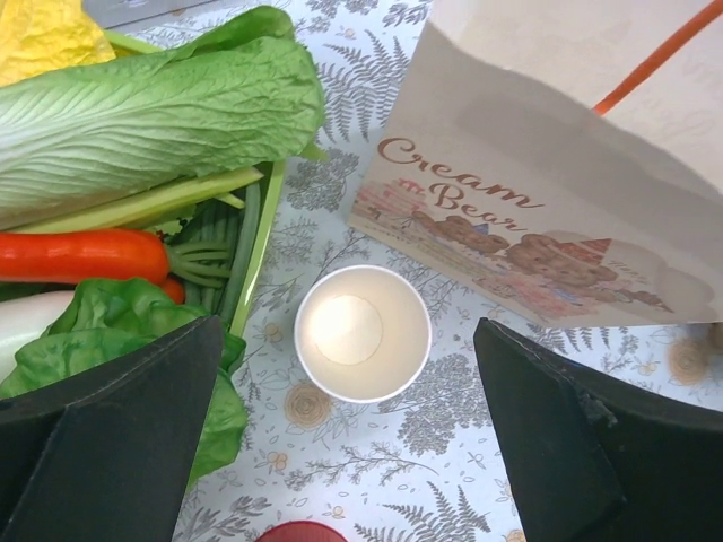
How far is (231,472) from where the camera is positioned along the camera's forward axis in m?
0.369

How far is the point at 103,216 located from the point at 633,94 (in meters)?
0.291

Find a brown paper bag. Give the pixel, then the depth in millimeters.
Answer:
(565, 169), 174 millimeters

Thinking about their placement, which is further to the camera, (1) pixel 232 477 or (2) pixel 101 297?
(1) pixel 232 477

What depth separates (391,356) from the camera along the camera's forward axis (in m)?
0.343

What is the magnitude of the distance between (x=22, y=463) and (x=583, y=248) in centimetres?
24.4

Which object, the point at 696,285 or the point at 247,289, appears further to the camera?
the point at 247,289

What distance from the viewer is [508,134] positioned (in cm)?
16.9

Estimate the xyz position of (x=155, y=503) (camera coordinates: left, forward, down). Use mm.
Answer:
(45, 101, 52)

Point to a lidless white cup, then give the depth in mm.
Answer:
(362,332), 391 mm

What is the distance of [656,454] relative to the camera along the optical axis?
62 mm

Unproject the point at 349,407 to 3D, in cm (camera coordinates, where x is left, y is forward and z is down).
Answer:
(0.3, 38.5, 11.5)

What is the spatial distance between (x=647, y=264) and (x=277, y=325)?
27.5 centimetres

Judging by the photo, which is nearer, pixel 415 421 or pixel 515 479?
pixel 515 479

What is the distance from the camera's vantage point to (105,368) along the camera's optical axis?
0.096 metres

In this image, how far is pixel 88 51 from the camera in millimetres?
276

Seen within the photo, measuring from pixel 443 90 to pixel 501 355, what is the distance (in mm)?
97

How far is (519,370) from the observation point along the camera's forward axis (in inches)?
4.41

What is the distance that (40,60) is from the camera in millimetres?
270
